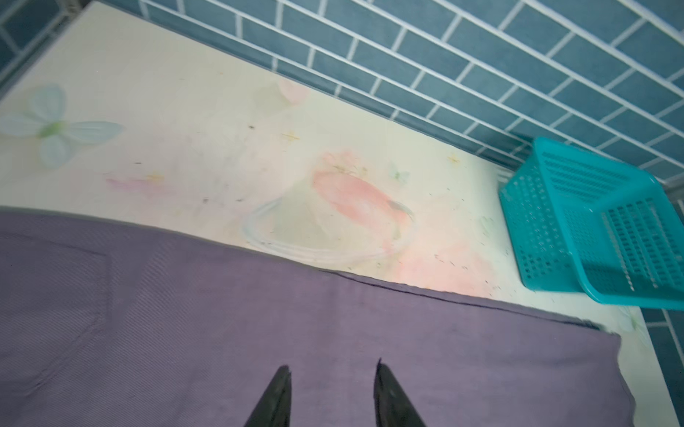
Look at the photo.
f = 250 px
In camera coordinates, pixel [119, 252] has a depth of 26 cm.
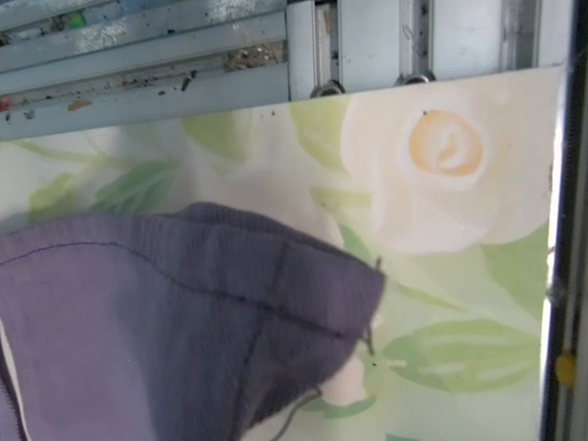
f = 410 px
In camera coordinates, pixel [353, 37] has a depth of 17 cm.
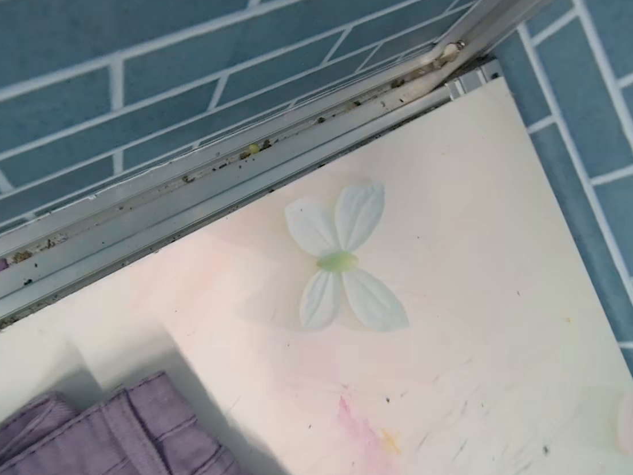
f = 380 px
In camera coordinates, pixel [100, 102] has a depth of 17 cm.
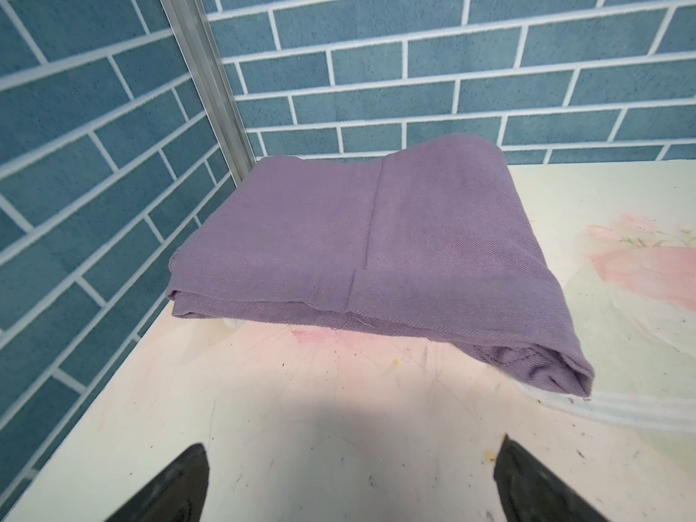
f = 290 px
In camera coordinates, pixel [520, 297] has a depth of 19 cm.
